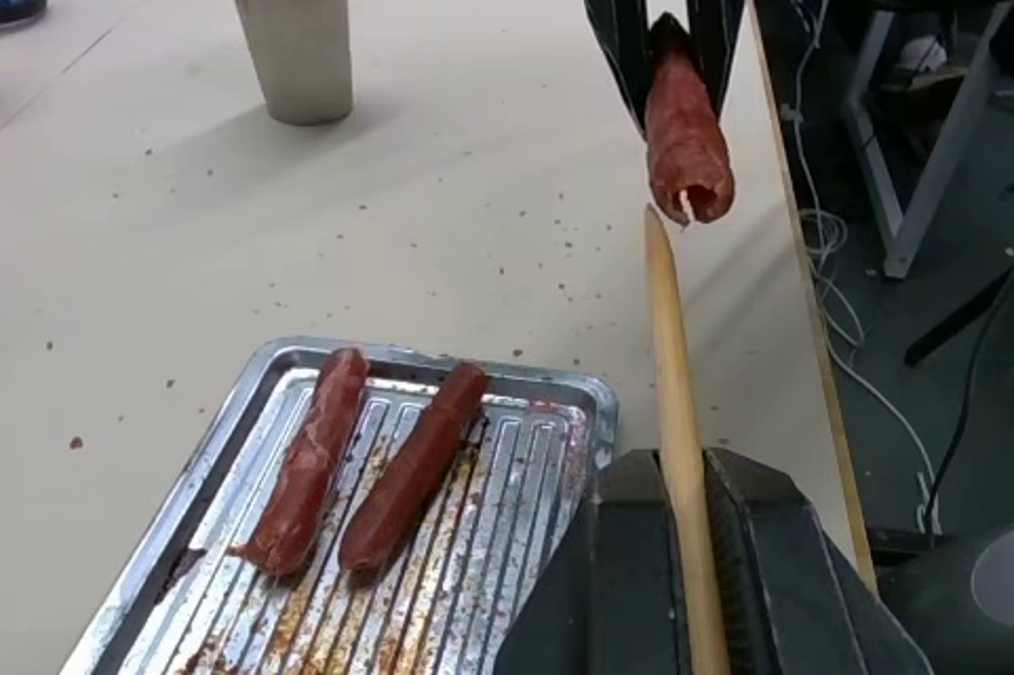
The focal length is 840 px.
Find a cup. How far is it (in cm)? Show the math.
Location: (296, 26)
Edge pixels: (241, 21), (348, 19)
Apparent span = √((348 − 241)² + (21 − 19)²) = 107 px
Real span ≈ 5.3 cm
Depth = focal length × real span / apparent span = 840 × 5.3 / 107 = 41.6 cm
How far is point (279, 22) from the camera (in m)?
0.412
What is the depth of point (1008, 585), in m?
0.413
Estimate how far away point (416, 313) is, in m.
0.363
